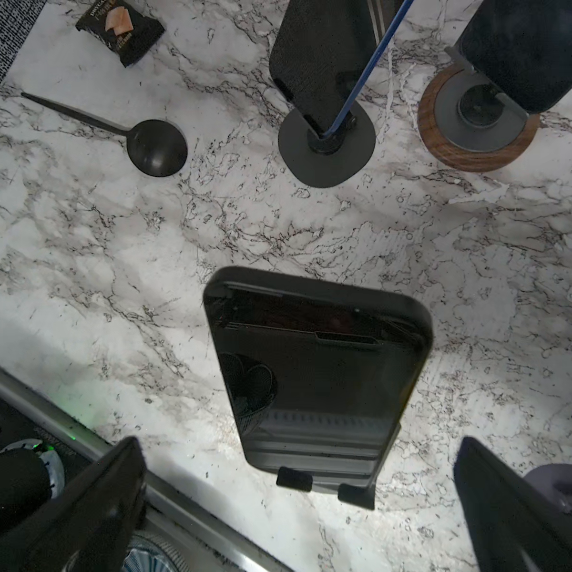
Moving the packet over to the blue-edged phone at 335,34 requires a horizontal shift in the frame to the right.
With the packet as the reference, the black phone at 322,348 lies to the right in the picture.
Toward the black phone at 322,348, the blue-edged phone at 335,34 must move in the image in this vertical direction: down.
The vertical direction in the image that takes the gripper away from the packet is down.
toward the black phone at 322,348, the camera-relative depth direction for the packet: closer
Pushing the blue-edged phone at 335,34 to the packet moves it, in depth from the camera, farther
